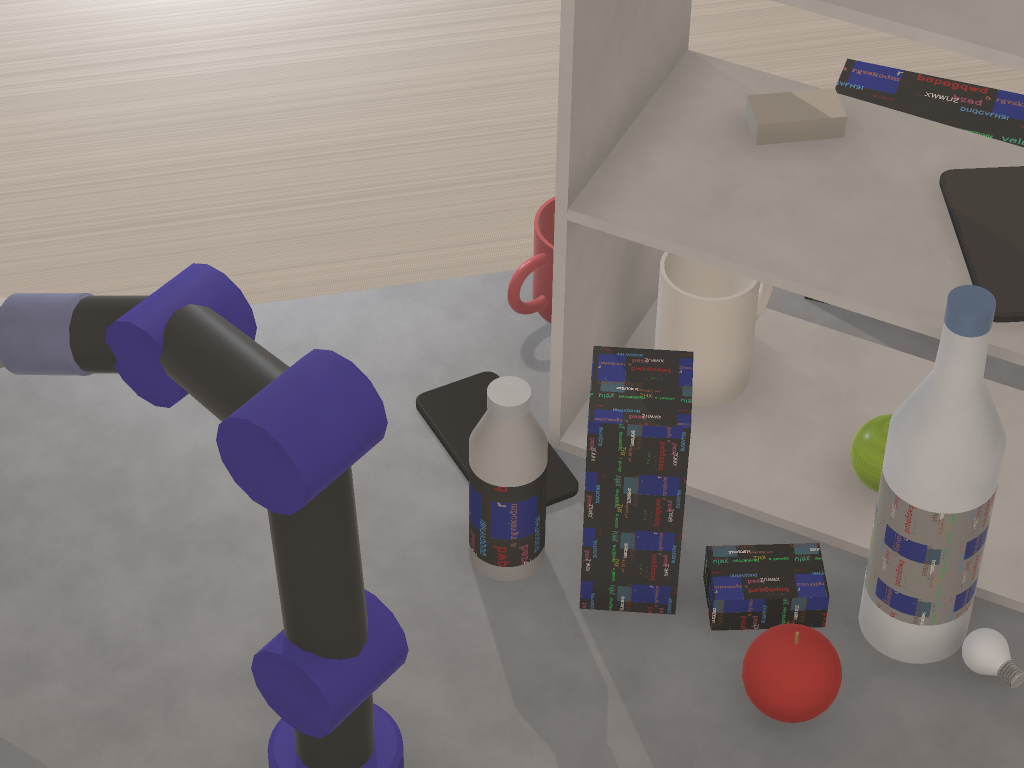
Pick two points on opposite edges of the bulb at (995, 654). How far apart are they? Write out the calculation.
True size ≈ 2.7 cm
Edge pixels: (988, 674), (1003, 637)
Apparent size = √((1003 - 988)² + (674 - 637)²) = 40 px
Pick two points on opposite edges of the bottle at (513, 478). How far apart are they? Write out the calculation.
True size ≈ 5.3 cm
Edge pixels: (469, 478), (546, 478)
Apparent size = 546 - 469 = 77 px
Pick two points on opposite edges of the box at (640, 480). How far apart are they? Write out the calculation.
True size ≈ 6.7 cm
Edge pixels: (585, 477), (685, 483)
Apparent size = √((685 - 585)² + (483 - 477)²) = 100 px
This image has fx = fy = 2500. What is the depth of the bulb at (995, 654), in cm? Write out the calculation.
Depth = focal length · true size / apparent size = 2500 · 2.7 / 40 = 168.8 cm
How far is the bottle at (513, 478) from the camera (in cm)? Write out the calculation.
Depth = focal length · true size / apparent size = 2500 · 5.3 / 77 = 172.1 cm
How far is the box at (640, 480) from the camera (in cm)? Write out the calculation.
Depth = focal length · true size / apparent size = 2500 · 6.7 / 100 = 167.5 cm
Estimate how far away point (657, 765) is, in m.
1.658
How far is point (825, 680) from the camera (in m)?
1.650
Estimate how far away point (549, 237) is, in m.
1.990
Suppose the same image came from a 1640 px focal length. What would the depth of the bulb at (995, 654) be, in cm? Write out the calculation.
Depth = focal length · true size / apparent size = 1640 · 2.7 / 40 = 110.7 cm
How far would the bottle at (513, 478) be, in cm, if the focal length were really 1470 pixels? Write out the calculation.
Depth = focal length · true size / apparent size = 1470 · 5.3 / 77 = 101.2 cm
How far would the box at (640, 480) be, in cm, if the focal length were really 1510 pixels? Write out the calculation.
Depth = focal length · true size / apparent size = 1510 · 6.7 / 100 = 101.2 cm
